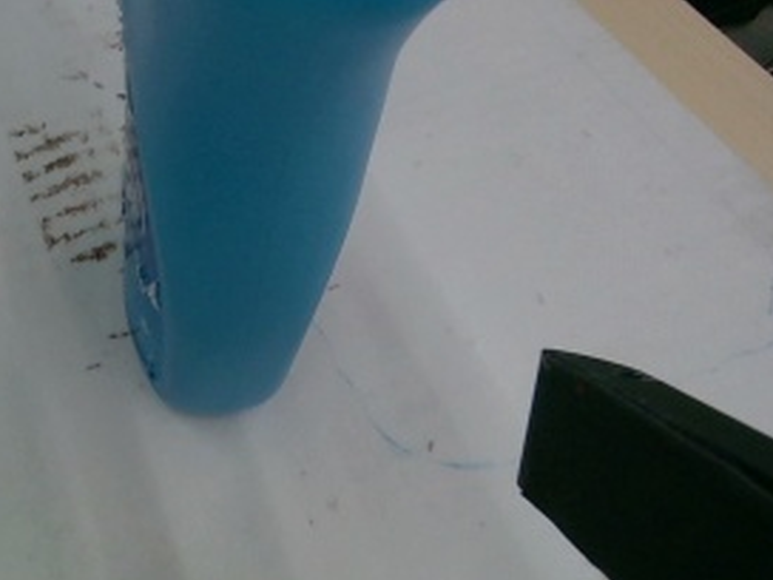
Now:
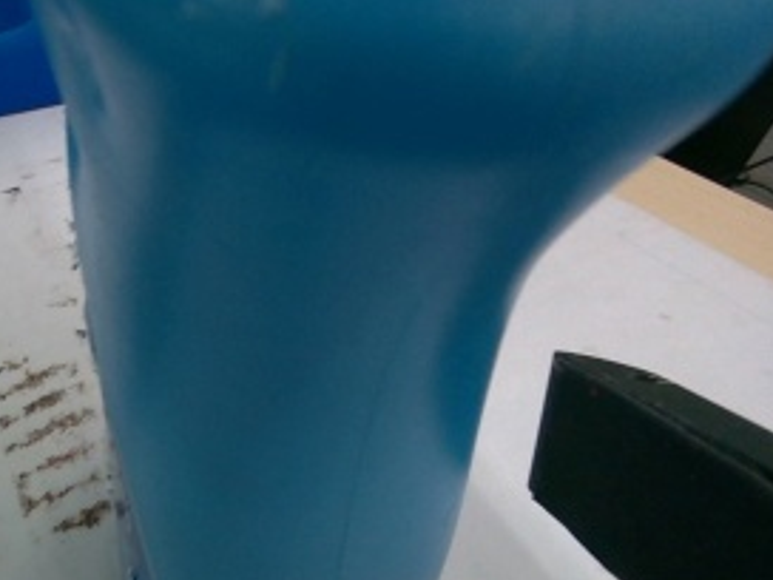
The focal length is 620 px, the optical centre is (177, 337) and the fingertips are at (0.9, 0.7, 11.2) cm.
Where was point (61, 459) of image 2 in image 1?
[75, 209]
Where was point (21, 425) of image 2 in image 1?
[42, 180]
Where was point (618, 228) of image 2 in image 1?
[579, 49]
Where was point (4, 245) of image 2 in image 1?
[18, 14]
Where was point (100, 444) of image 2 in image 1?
[107, 200]
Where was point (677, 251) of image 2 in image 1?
[622, 75]
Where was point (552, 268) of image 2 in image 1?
[507, 79]
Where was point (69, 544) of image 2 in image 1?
[83, 271]
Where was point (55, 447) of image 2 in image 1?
[70, 200]
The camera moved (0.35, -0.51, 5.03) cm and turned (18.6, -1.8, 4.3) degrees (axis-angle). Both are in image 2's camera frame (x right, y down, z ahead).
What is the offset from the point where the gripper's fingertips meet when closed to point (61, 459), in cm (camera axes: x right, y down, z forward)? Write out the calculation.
In image 1: (75, 209)
Lens distortion: small
With the camera's turn undone = (75, 209) rotated by (-18.6, 1.8, -4.3) degrees = (95, 420)
Disparity in y = 420 − 459 = -39 px
Pixels from centre = 420 − 337 = 83 px
Depth = (focal length × move down − pixels from centre × move ahead) ÷ disparity = (620 × (-0.51) − 83 × 5.03) ÷ (-39) = (-316.2 − 417.49) ÷ (-39) = -733.69 ÷ (-39) = 18.8 cm
Right of the camera = (x − centre x) × depth ÷ focal length = (61 − 177) × 18.8 ÷ 620 = -3.5 cm
Down from the camera = (y − centre y) × depth ÷ focal length = (459 − 337) × 18.8 ÷ 620 = 3.7 cm
From the fingertips = (right, down, depth) − fingertips = (-3.5, 3.7, 18.8) − (0.9, 0.7, 11.2) = (-4.4, 3.0, 7.6) cm
Would the fingertips close on that exact spot? no
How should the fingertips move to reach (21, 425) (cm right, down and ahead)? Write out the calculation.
In image 1: (42, 180)
Lens distortion: small
With the camera's turn undone = (42, 180) rotated by (-18.6, 1.8, -4.3) degrees = (62, 394)
Disparity in x = 62 − 21 = 41 px
Pixels from centre = 62 − 177 = -115 px
Depth = (focal length × move right − pixels from centre × move ahead) ÷ disparity = (620 × 0.35 − (-115) × 5.03) ÷ 41 = (217 − (-578.45)) ÷ 41 = 795.45 ÷ 41 = 19.4 cm
Right of the camera = (x − centre x) × depth ÷ focal length = (21 − 177) × 19.4 ÷ 620 = -4.9 cm
Down from the camera = (y − centre y) × depth ÷ focal length = (425 − 337) × 19.4 ÷ 620 = 2.8 cm
From the fingertips = (right, down, depth) − fingertips = (-4.9, 2.8, 19.4) − (0.9, 0.7, 11.2) = (-5.8, 2.1, 8.2) cm
Would the fingertips close on that exact spot? no
